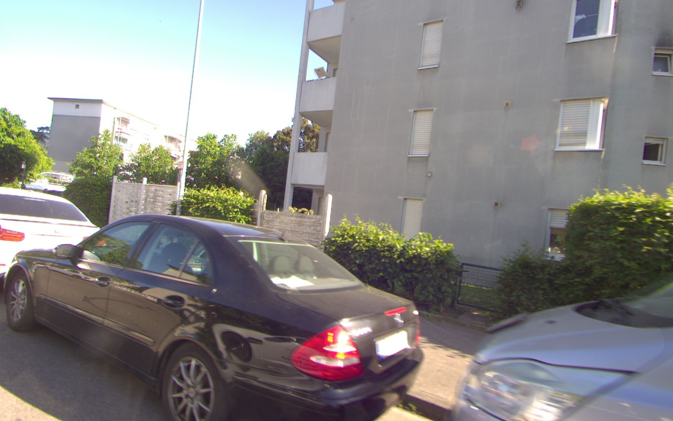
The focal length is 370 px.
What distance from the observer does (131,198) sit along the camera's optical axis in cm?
1229

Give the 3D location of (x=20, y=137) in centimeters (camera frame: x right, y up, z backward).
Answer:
(-2348, 517, -2740)

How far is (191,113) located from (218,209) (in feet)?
9.37

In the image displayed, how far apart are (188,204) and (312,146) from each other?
31156 mm

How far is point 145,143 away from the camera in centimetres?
5975

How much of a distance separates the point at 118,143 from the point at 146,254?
66.5 m

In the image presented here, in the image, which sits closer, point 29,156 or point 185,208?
point 185,208

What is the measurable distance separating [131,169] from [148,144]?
527 cm

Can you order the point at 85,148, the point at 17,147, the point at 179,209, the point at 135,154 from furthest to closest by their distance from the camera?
the point at 135,154 > the point at 85,148 > the point at 17,147 > the point at 179,209

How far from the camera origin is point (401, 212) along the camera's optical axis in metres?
12.0

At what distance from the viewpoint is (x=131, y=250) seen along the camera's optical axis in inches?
115

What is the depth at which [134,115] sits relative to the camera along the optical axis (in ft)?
224

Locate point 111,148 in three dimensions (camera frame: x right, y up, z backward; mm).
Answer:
(-35310, 9369, -58085)

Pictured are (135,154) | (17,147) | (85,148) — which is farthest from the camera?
(135,154)

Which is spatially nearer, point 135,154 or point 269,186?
point 269,186

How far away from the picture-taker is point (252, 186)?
21.1 meters

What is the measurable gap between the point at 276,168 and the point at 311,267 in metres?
17.9

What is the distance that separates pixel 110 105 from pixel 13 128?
40774 mm

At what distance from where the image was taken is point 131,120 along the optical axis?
67.8 m

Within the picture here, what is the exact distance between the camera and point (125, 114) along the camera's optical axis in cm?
6642

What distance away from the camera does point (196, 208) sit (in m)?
9.71

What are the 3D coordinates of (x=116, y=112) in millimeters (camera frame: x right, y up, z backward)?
(-38309, 16314, -64570)

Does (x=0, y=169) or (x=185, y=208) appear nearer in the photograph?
(x=185, y=208)
